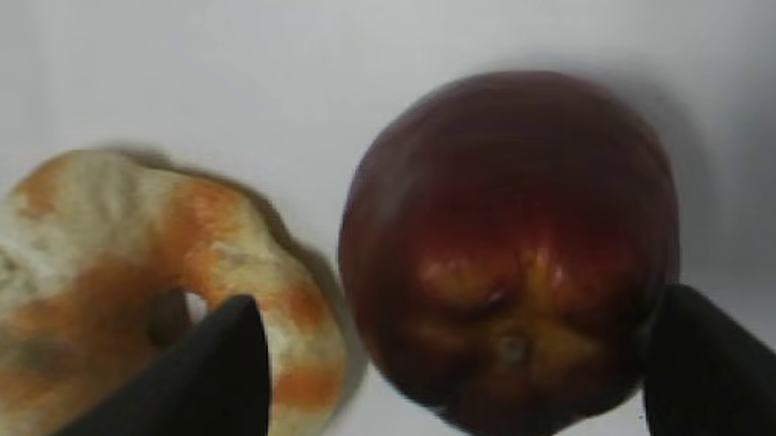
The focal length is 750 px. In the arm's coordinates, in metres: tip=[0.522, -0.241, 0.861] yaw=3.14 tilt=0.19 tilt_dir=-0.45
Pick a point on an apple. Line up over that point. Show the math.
Apple: at (510, 253)
Going straight down, the gripper lands at: (462, 343)
Error right in the image ≈ 0.007 m
Error up in the image ≈ 0.016 m
Image right, in the arm's axes = (cos(yaw), sin(yaw)) = (cos(3.14), sin(3.14)) = (-1.000, 0.002)
Image up, in the arm's axes = (-sin(yaw), cos(yaw)) = (-0.002, -1.000)
Move = error right · image right + error up · image up = 0.007 · (-1.000, 0.002) + 0.016 · (-0.002, -1.000) = (-0.007, -0.016) m
New position = tip + move = (0.522, -0.241) + (-0.007, -0.016) = (0.515, -0.257) m
Length of the move = √((-0.007)² + (-0.016)²) = 0.017 m
Lined up to begin with (within 0.02 m)? 0.017 < 0.02, so yes
